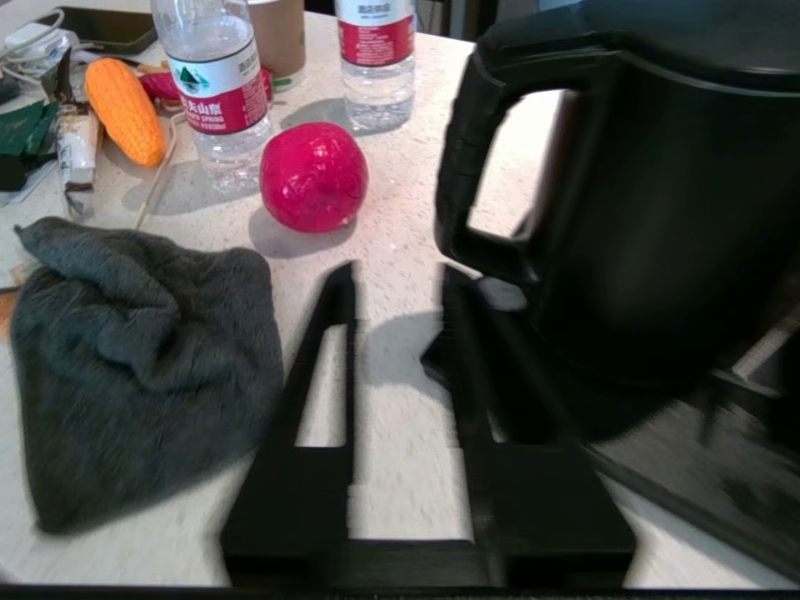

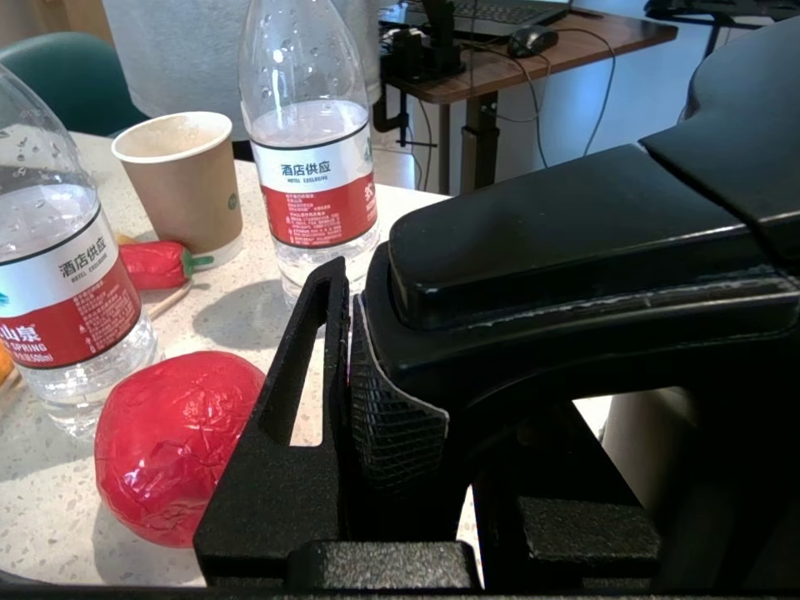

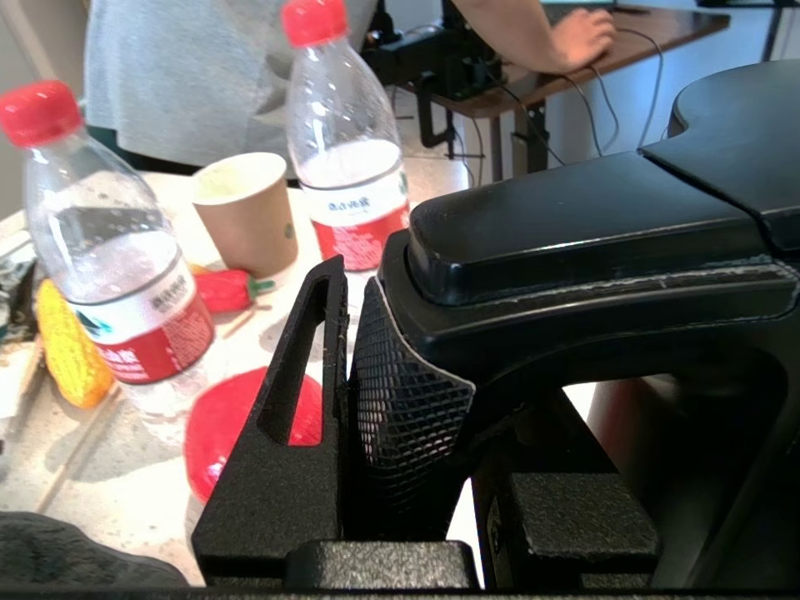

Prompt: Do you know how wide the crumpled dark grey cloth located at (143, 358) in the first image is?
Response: It's about 17.0 cm across.

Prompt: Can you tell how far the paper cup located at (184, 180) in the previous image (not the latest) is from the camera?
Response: I'd estimate 34.9 cm.

